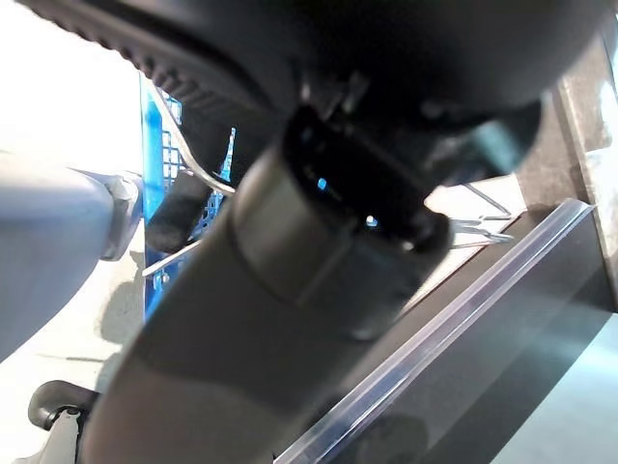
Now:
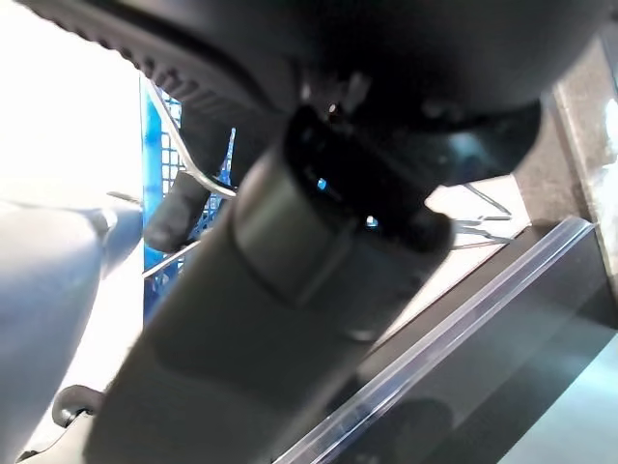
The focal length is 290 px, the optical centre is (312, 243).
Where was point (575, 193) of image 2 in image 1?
[573, 176]
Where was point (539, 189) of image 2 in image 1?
[536, 174]
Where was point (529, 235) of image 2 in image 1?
[526, 220]
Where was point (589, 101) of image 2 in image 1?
[587, 83]
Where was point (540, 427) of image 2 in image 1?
[540, 413]
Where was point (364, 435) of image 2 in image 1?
[368, 426]
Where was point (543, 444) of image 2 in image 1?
[544, 429]
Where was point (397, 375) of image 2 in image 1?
[400, 363]
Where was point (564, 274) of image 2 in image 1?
[563, 257]
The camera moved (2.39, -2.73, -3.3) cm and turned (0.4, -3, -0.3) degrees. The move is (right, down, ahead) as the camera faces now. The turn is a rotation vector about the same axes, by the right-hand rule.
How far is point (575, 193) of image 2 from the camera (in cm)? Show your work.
In image 1: (573, 176)
Lens distortion: small
Without the rotation = (573, 176) rotated by (-0.4, 3, 0.3) degrees = (602, 176)
Disparity in x = 602 - 575 = 27 px
Pixels from centre = 602 - 312 = 290 px
Depth = (focal length * move right - pixels from centre * move ahead) / disparity = (290 * 2.39 - 290 * (-3.3)) / 27 = (693.1 - (-957)) / 27 = 1650.1 / 27 = 61.1 cm
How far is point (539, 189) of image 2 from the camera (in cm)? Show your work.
In image 1: (536, 174)
Lens distortion: small
Without the rotation = (536, 174) rotated by (-0.4, 3, 0.3) degrees = (561, 174)
Disparity in x = 561 - 539 = 22 px
Pixels from centre = 561 - 312 = 249 px
Depth = (focal length * move right - pixels from centre * move ahead) / disparity = (290 * 2.39 - 249 * (-3.3)) / 22 = (693.1 - (-821.7)) / 22 = 1514.8 / 22 = 68.9 cm
